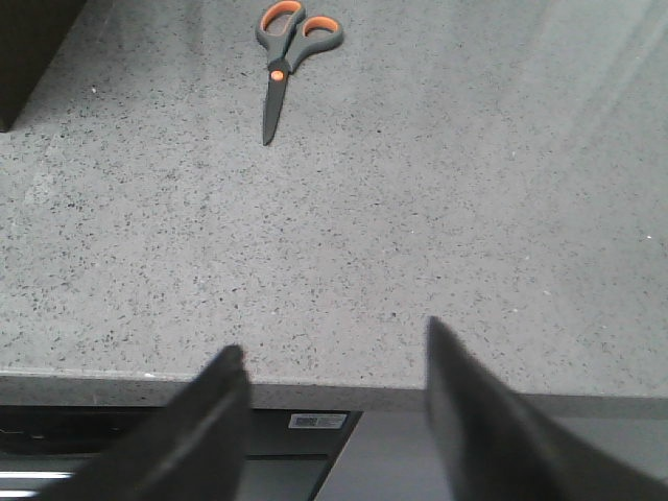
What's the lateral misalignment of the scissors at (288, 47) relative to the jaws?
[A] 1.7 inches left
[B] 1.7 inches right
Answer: A
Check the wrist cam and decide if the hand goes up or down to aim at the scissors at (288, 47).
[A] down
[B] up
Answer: B
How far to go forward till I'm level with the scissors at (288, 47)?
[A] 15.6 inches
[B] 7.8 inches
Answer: A
